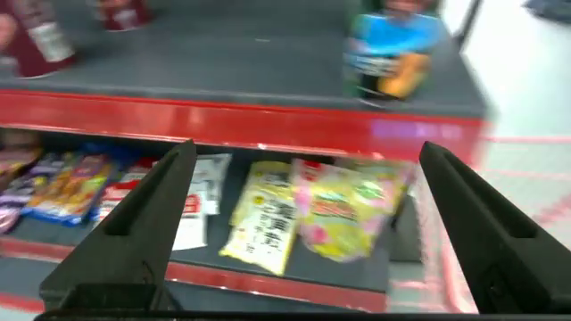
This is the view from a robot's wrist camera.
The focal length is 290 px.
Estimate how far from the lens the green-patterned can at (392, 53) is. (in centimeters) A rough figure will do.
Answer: roughly 21 centimeters
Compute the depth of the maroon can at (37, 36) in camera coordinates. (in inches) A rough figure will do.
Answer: roughly 11 inches
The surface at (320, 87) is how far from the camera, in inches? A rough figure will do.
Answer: roughly 10 inches
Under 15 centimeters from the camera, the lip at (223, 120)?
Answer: no
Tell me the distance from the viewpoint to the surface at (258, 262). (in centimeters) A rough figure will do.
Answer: roughly 57 centimeters
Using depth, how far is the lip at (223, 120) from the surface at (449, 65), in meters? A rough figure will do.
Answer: roughly 0.22 meters
